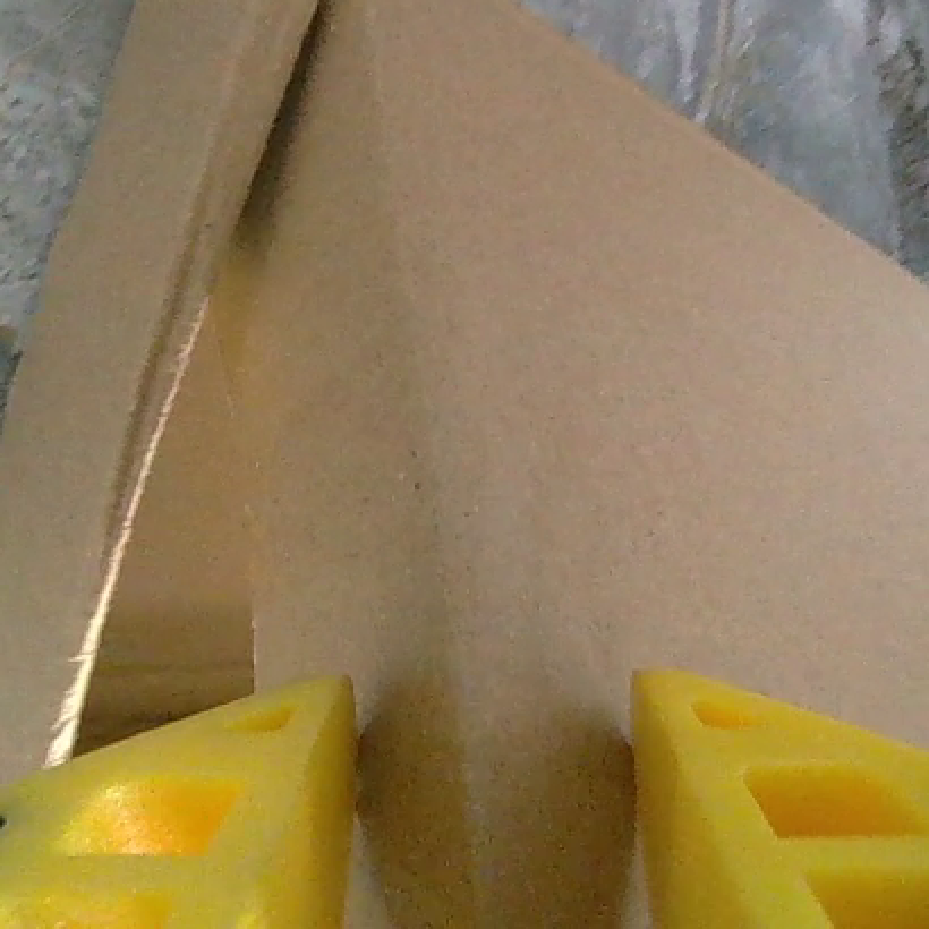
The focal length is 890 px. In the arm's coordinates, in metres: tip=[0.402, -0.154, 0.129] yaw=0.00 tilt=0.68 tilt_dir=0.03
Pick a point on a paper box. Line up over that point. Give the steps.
Paper box: pixel (644, 408)
Going straight down, the gripper lands at: (485, 721)
Error right in the image ≈ 0.042 m
Error up in the image ≈ 0.017 m
Image right, in the arm's axes = (cos(yaw), sin(yaw)) = (cos(0.00), sin(0.00)) = (1.000, 0.000)
Image up, in the arm's axes = (-sin(yaw), cos(yaw)) = (0.000, 1.000)
Move = error right × image right + error up × image up = 0.042 × (1.000, 0.000) + 0.017 × (0.000, 1.000) = (0.042, 0.017) m
Target = tip + move = (0.402, -0.154) + (0.042, 0.017) = (0.444, -0.137) m
Length of the move = √(0.042² + 0.017²) = 0.045 m
Already lined up (within 0.02 m)? 0.045 ≥ 0.02, so no
